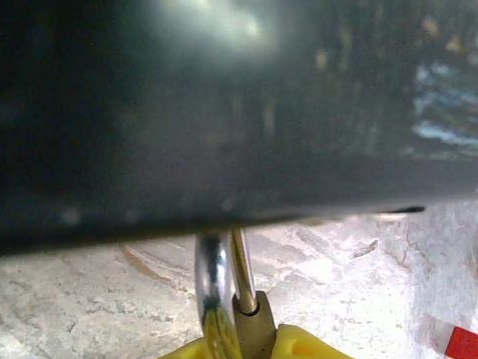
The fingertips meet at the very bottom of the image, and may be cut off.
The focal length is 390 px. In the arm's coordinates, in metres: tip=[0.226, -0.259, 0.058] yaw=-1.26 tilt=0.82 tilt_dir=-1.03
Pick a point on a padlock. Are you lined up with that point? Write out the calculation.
Padlock: at (256, 334)
Spot straight below the gripper: (142, 293)
Offset right in the picture ≈ -0.001 m
Offset up in the picture ≈ 0.009 m, ignoring height (the point only appears below the landing spot because of the viewpoint)
Picture right, in the arm's axes = (cos(yaw), sin(yaw)) = (cos(-1.26), sin(-1.26)) = (0.306, -0.952)
Picture up, in the arm's axes = (-sin(yaw), cos(yaw)) = (0.952, 0.306)
Move = offset right × picture right + offset up × picture up = -0.001 × (0.306, -0.952) + 0.009 × (0.952, 0.306) = (0.008, 0.004) m
New position = tip + move = (0.226, -0.259) + (0.008, 0.004) = (0.234, -0.255) m
Length of the move = √(0.008² + 0.004²) = 0.009 m
Lined up (within 0.02 m)? 0.009 < 0.02, so yes
